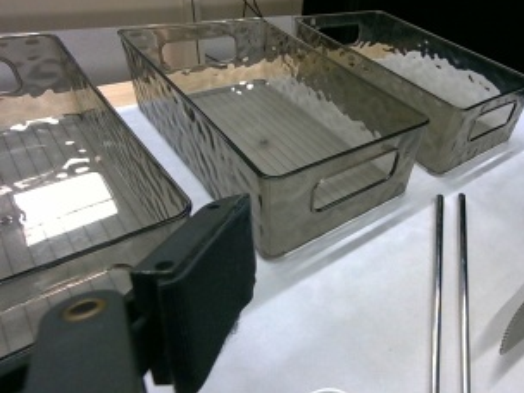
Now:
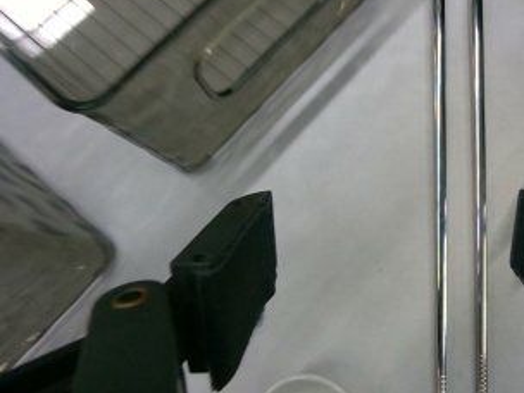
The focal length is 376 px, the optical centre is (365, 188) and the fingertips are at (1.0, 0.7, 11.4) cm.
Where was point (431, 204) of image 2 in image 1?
[430, 313]
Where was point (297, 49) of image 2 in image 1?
[357, 207]
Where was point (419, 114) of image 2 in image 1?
[424, 260]
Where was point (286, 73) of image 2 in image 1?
[345, 219]
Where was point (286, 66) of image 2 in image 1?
[347, 215]
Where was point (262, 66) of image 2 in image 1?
[340, 205]
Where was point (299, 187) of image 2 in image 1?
[339, 284]
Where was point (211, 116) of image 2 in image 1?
[303, 222]
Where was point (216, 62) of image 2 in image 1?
[323, 189]
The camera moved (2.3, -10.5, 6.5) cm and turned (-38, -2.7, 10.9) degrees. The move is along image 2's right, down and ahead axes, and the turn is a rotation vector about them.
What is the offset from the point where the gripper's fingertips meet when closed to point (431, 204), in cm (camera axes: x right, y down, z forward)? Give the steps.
In image 1: (430, 313)
Lens distortion: small
Without the rotation = (430, 313) rotated by (38, 2.7, -10.9) degrees = (449, 38)
Shift in y = 38 - 204 = -166 px
Pixels from centre = 38 - 188 = -150 px
Depth = (focal length * move down - pixels from centre * move ahead) / shift = (376 * (-10.5) - (-150) * 6.5) / (-166) = (-3948 - (-975)) / (-166) = -2973 / (-166) = 17.9 cm
Right of the camera = (x - centre x) * depth / focal length = (431 - 365) * 17.9 / 376 = 3.1 cm
Down from the camera = (y - centre y) * depth / focal length = (204 - 188) * 17.9 / 376 = 0.8 cm
Offset = (right, down, depth) - fingertips = (3.1, 0.8, 17.9) - (1.0, 0.7, 11.4) = (2.1, 0.1, 6.5) cm
Between the fingers? no
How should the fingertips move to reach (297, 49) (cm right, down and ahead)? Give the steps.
In image 1: (357, 207)
Lens distortion: small
Without the rotation = (357, 207) rotated by (38, 2.7, -10.9) degrees = (352, -75)
Shift in y = -75 - 49 = -124 px
Pixels from centre = -75 - 188 = -263 px
Depth = (focal length * move down - pixels from centre * move ahead) / shift = (376 * (-10.5) - (-263) * 6.5) / (-124) = (-3948 - (-1709.5)) / (-124) = -2238.5 / (-124) = 18.1 cm
Right of the camera = (x - centre x) * depth / focal length = (297 - 365) * 18.1 / 376 = -3.3 cm
Down from the camera = (y - centre y) * depth / focal length = (49 - 188) * 18.1 / 376 = -6.7 cm
Offset = (right, down, depth) - fingertips = (-3.3, -6.7, 18.1) - (1.0, 0.7, 11.4) = (-4.3, -7.4, 6.7) cm
Between the fingers? no
